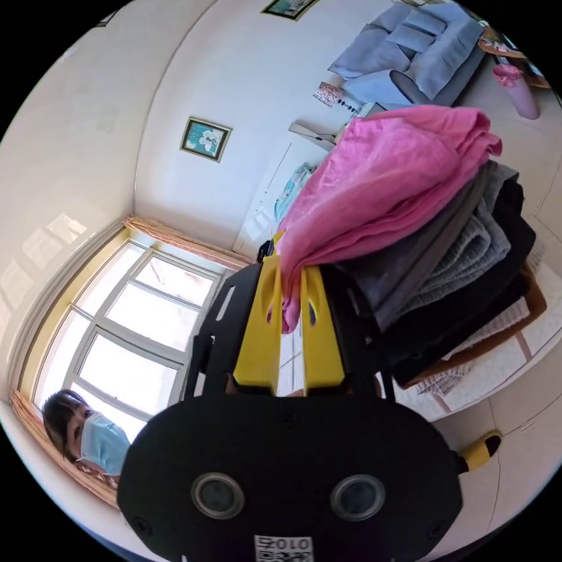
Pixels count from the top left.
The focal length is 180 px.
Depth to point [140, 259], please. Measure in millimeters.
approx. 2169 millimeters

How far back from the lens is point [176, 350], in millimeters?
approx. 1648 millimeters

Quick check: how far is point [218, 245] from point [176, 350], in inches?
approx. 60.4 inches

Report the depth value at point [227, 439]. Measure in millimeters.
approx. 39 millimeters

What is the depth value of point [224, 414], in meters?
approx. 0.045 meters

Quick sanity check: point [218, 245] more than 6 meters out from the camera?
no

